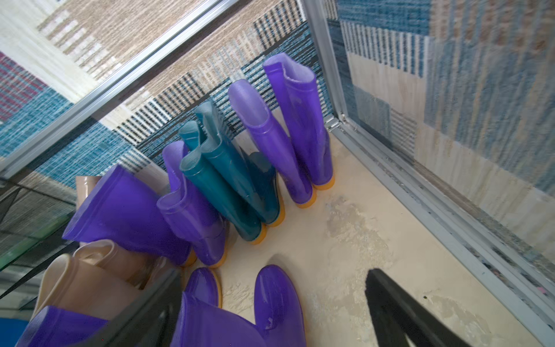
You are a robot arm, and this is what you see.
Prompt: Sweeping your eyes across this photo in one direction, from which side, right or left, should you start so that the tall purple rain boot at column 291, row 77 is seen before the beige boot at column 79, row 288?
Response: right

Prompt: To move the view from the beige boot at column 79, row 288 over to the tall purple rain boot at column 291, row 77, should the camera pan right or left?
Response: right

